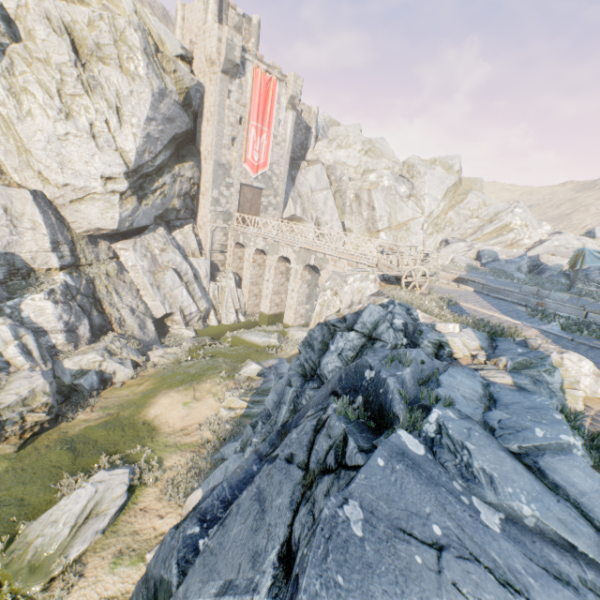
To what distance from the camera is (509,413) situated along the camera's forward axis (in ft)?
13.8

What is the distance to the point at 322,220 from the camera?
119 ft

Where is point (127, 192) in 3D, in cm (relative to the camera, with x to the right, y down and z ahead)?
(-1213, -757, 2116)

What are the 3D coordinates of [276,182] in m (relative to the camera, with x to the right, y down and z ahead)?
(-2.51, -12.34, 31.45)

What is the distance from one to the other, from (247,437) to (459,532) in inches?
337

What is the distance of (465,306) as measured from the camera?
38.8 ft

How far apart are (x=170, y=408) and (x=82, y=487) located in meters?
4.65

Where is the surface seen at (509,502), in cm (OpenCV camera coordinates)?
(190, 184, 272)

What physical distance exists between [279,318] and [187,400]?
14.3 meters

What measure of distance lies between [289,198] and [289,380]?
93.9ft

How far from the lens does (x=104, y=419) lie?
14.2 metres

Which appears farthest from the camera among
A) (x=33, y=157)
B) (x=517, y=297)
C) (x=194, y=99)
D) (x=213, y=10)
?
(x=213, y=10)

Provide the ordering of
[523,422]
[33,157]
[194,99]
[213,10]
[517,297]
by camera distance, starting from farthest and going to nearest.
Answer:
[213,10]
[194,99]
[33,157]
[517,297]
[523,422]

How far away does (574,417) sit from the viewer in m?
4.12

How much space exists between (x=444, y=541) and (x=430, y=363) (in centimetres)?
381

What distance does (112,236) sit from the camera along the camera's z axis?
874 inches

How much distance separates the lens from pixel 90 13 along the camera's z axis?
1931 cm

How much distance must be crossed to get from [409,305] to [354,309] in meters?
1.87

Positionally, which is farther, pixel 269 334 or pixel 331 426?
pixel 269 334

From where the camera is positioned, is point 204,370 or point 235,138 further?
point 235,138

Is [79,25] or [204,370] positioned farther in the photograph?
[79,25]

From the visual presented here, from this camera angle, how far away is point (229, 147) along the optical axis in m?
26.4

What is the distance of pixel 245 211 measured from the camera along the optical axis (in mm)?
29922
